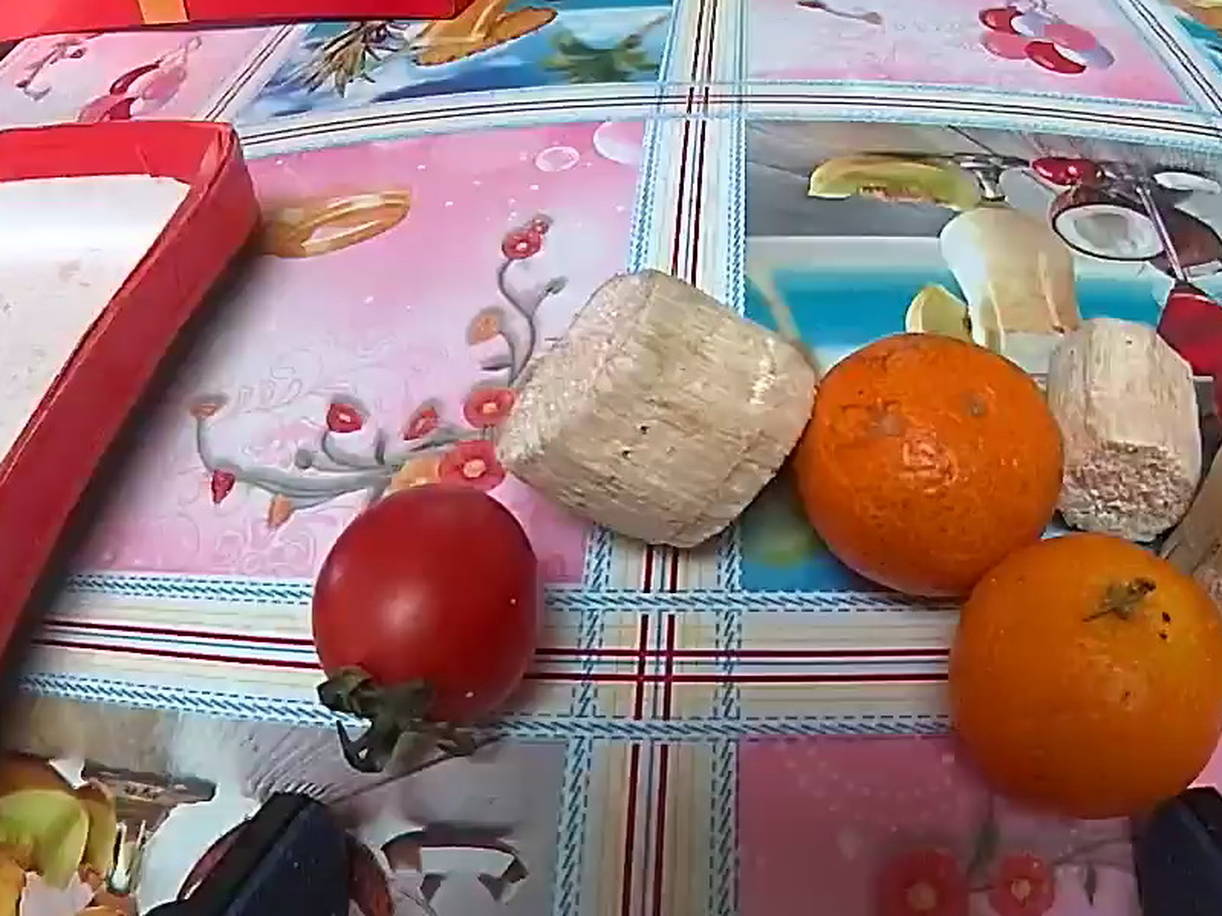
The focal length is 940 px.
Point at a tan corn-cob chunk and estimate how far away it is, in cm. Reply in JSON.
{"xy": [666, 410], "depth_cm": 11.5}
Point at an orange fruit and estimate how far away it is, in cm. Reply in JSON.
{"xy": [1091, 658], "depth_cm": 9.7}
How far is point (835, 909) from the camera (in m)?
0.11
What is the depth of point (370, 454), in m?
0.15
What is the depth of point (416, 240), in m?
0.18
